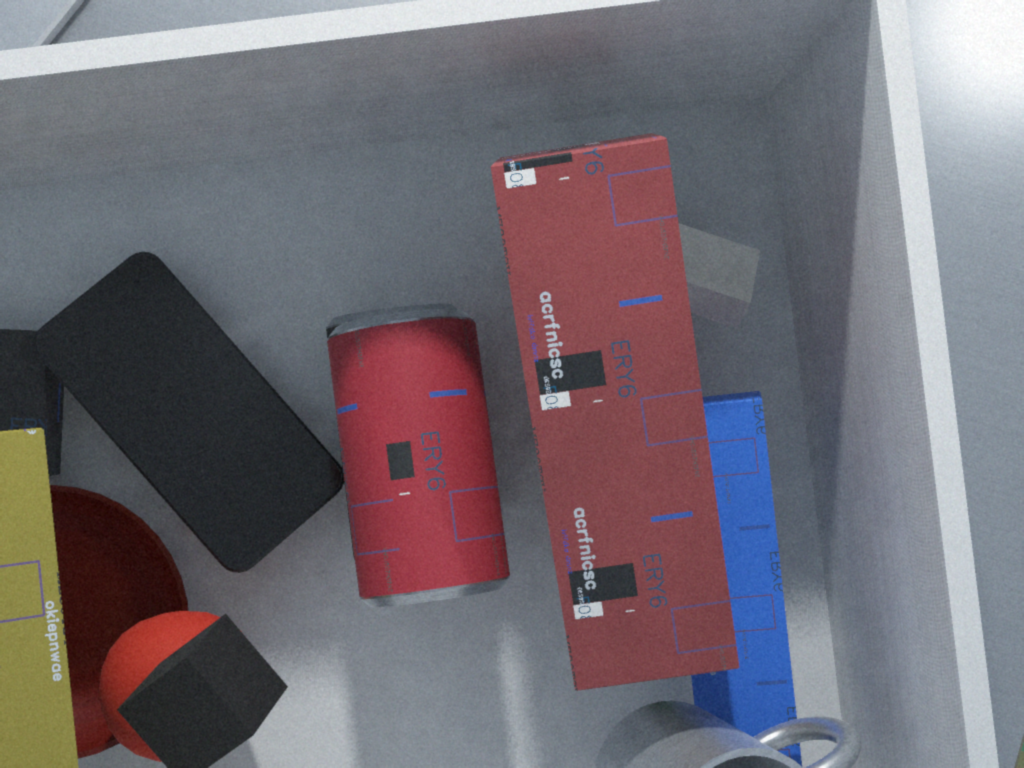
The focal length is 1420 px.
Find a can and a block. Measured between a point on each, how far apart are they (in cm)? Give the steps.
Can: at (417, 457), depth ≈ 59.2 cm
Block: at (204, 698), depth ≈ 58.1 cm
Offset in the image plane ≈ 13.0 cm
Depth offset = 59.2 − 58.1 = 1.1 cm
Distance = √(offset in the image plane² + depth offset²) = √(13.0² + 1.1²) = 13.0 cm
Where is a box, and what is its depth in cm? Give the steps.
Pixel: (617, 409)
Opposite edges: (577, 145), (653, 679)
Size in the image = √((653 − 577)² + (679 − 145)²) = 539 px
Real size ≈ 21.3 cm
Distance = focal length × real size / size in the image = 1420 × 21.3 / 539 = 56.1 cm
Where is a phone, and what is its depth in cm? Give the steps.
Pixel: (189, 411)
Opposite edges: (85, 292), (294, 530)
Size in the image = √((294 − 85)² + (530 − 292)²) = 317 px
Real size ≈ 15.5 cm
Distance = focal length × real size / size in the image = 1420 × 15.5 / 317 = 69.4 cm
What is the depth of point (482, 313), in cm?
72.9
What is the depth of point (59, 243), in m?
0.73
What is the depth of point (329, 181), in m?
0.73
